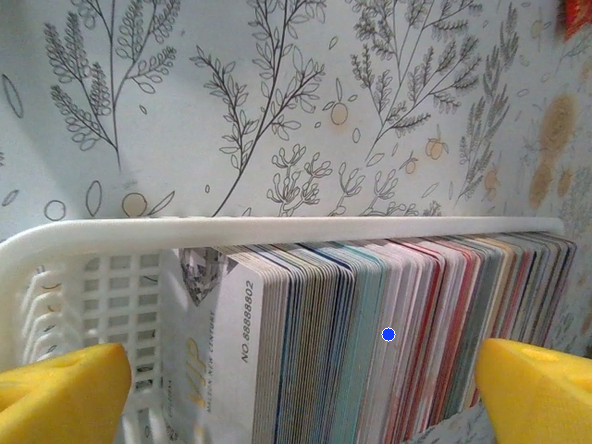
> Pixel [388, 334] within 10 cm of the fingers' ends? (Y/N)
Y
